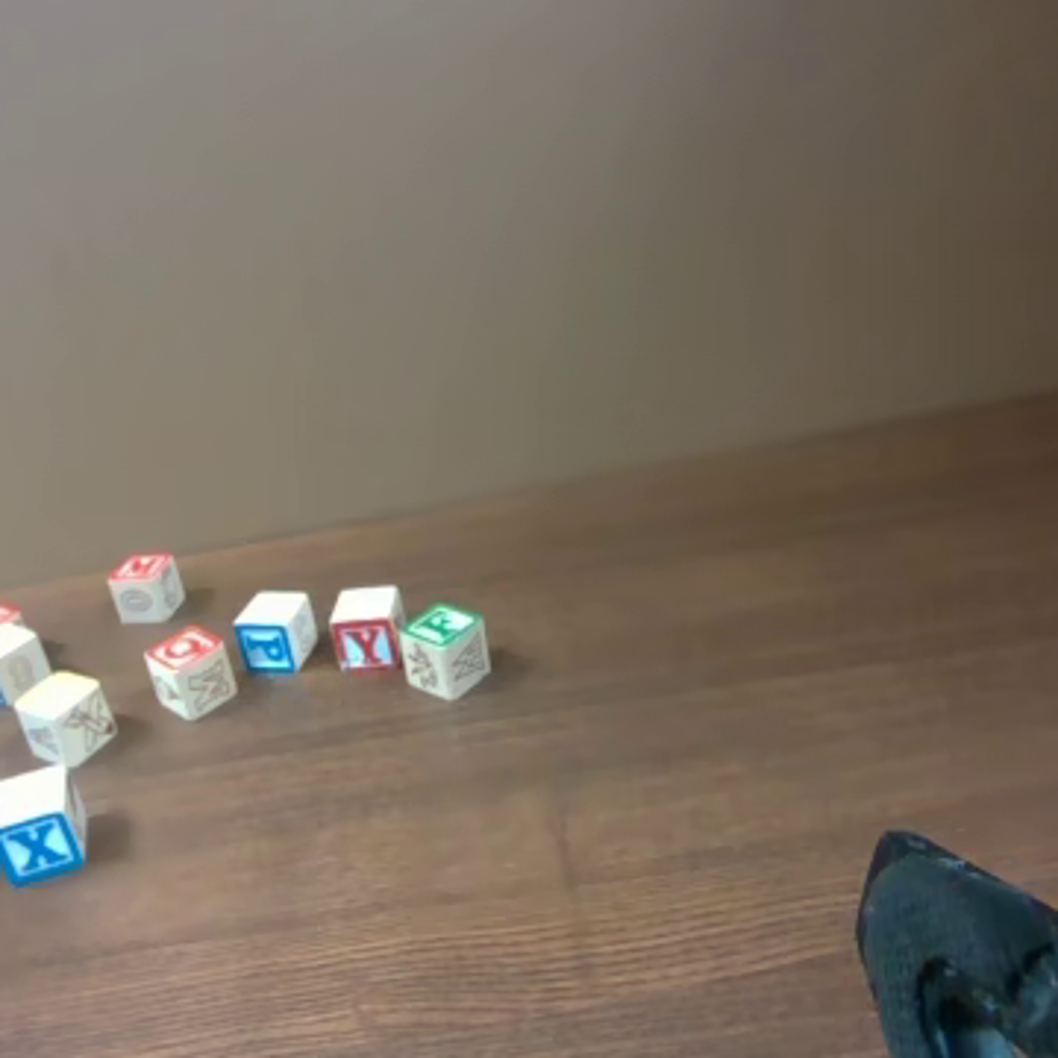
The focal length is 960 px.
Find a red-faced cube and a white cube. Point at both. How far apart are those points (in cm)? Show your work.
Red-faced cube: pixel (368, 612), depth ≈ 46.3 cm
White cube: pixel (192, 674), depth ≈ 45.2 cm
Difference across the image ≈ 8.8 cm
Depth difference = 46.3 − 45.2 = 1.1 cm
Total distance = √(difference across the image² + depth difference²) = √(8.8² + 1.1²) = 8.9 cm
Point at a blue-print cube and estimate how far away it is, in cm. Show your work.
Pixel: (36, 812)
Edge pixels: (23, 777), (52, 875)
Size in the image = √((52 − 23)² + (875 − 777)²) = 102 px
Physical size ≈ 4.0 cm
Depth = focal length × physical size / size in the image = 960 × 4.0 / 102 = 37.6 cm
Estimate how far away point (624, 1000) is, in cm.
28.6
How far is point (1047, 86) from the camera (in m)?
0.56
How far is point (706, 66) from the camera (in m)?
0.54
